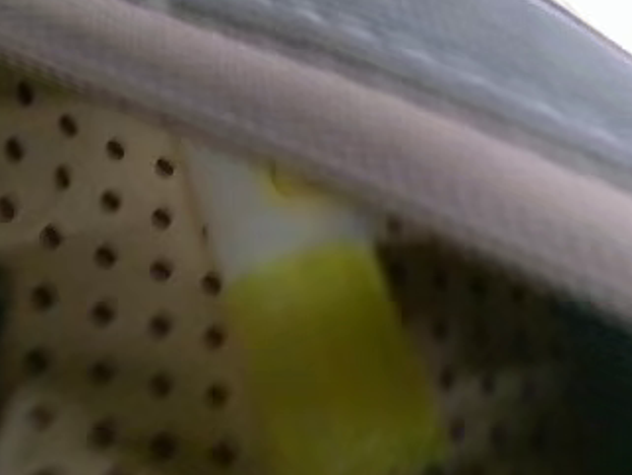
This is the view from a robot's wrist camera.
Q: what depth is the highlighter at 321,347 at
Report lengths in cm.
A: around 10.3 cm
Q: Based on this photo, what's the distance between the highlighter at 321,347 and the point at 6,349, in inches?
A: around 1.6 in
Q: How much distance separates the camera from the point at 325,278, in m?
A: around 0.105 m
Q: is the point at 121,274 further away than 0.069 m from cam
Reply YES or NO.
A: YES
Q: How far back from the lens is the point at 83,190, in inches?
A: around 3.9 in
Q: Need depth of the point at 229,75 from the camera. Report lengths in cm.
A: around 5.7 cm
